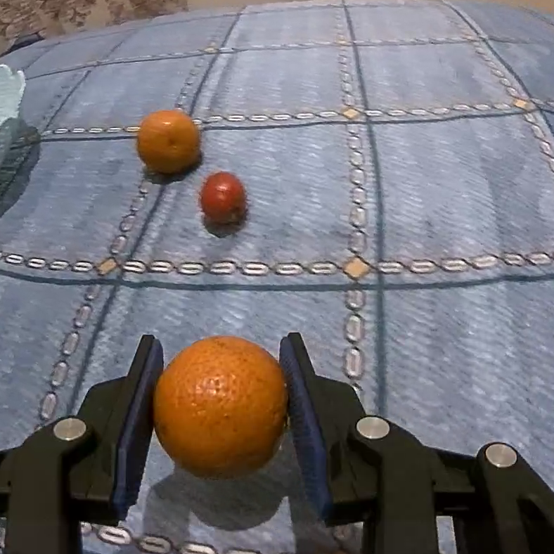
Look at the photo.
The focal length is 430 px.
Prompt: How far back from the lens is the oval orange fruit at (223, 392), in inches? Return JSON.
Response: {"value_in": 3.6}

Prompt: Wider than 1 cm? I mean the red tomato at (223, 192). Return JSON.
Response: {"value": true}

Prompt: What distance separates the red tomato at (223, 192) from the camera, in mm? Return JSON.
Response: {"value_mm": 215}

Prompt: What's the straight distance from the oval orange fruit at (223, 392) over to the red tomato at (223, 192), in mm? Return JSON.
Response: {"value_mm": 136}

